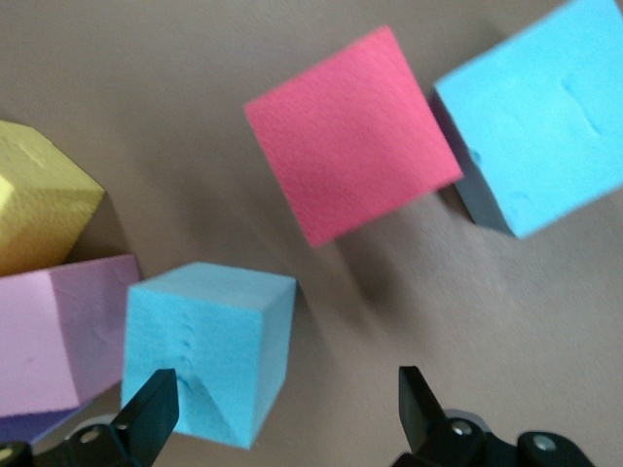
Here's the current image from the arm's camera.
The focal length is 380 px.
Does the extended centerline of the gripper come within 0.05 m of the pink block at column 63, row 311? no
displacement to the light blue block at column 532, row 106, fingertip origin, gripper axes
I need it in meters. right by 0.082 m; up by 0.106 m; back by 0.030 m
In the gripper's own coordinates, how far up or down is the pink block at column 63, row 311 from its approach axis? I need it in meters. up by 0.025 m
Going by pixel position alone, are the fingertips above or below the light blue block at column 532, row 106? below
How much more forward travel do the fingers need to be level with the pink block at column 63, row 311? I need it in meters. around 0.007 m
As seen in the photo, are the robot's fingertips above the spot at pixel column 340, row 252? no
